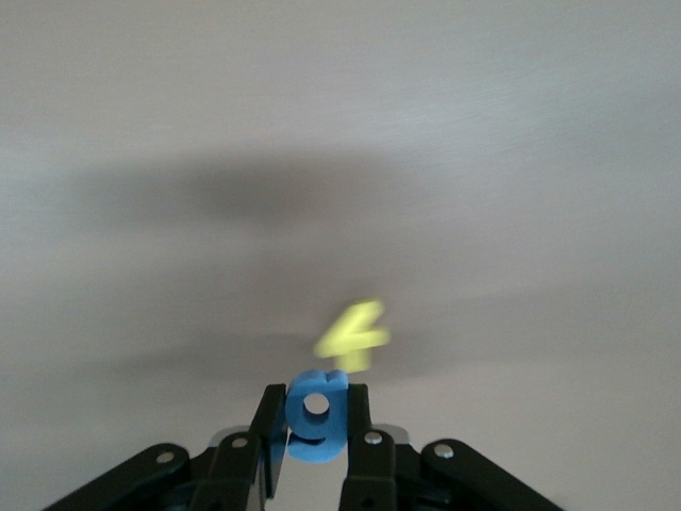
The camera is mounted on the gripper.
What's the spatial distance between the blue letter at (315, 415) and the spot at pixel (194, 251)?
9.7 centimetres

Guess how far the blue letter at (315, 415) is from the lens.
15.2 centimetres

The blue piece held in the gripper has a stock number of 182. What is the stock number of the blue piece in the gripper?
The blue piece's stock number is 182.

Measure how much further back the spot at pixel (67, 483) is relative to the spot at pixel (497, 195).
3.7 centimetres

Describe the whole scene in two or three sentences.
Two black gripper fingers reach in from the bottom of the view and hold a blue piece with a round hole in it. Just past it is a blurred yellow piece that looks like the number 4. The background is a plain grey surface with soft, dark shadows.

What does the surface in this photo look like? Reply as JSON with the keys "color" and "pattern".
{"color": "grey", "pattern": "plain"}

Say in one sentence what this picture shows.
A black gripper holds a blue character-shaped piece, with a blurry yellow piece shaped like a 4 beyond it.

Estimate the camera's range to the spot at pixel (476, 80).
17.8 centimetres

